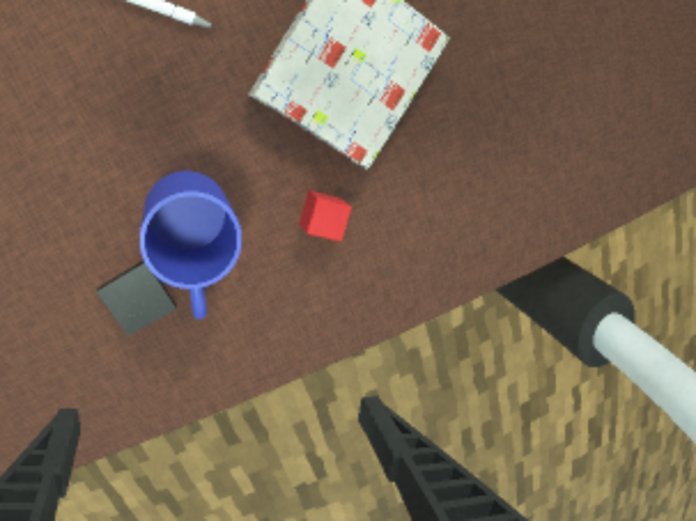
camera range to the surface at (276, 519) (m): 1.657
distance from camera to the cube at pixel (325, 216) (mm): 420
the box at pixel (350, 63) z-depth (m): 0.390
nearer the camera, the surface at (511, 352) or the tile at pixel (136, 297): tile at pixel (136, 297)
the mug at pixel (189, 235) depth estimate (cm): 41.6
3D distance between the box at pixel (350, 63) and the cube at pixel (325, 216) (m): 0.118
